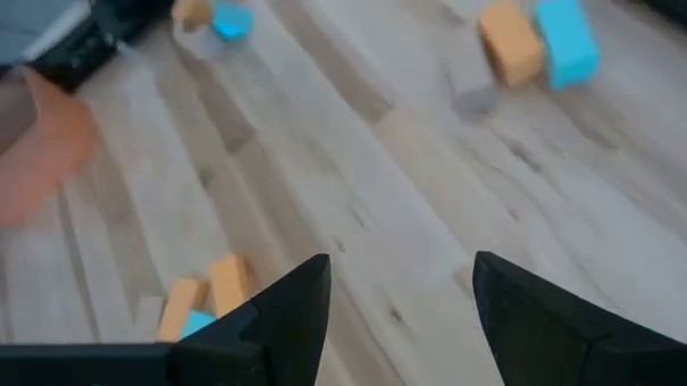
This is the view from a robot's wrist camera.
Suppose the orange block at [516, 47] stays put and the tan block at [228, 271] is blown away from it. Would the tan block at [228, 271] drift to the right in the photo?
no
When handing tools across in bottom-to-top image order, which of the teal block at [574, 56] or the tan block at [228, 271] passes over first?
the tan block
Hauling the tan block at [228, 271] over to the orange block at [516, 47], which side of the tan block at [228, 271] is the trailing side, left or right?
left
